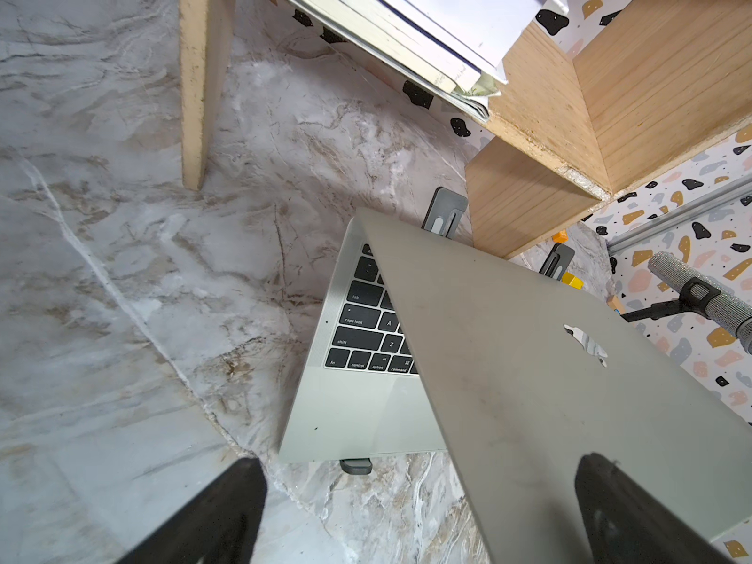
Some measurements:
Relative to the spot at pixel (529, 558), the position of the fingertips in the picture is higher.
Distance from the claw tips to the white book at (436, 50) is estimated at 19.3 cm.
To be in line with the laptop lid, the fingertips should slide 5.2 cm right.
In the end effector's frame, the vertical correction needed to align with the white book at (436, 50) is 12.2 cm up.
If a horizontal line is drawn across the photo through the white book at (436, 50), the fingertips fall below it.
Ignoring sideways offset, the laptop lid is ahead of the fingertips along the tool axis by 5.3 cm.
